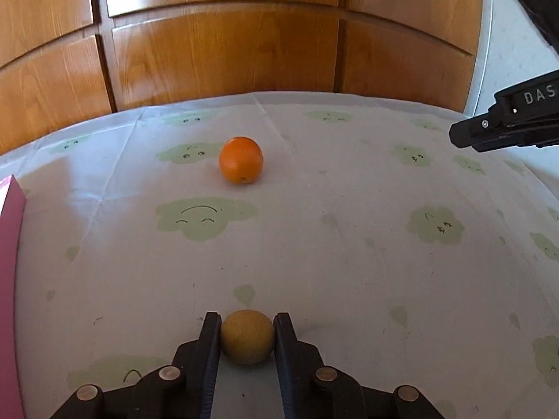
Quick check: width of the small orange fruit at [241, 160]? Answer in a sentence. It measures about 0.033 m.
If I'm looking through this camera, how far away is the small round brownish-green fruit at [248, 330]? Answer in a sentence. I'd estimate 0.103 m.
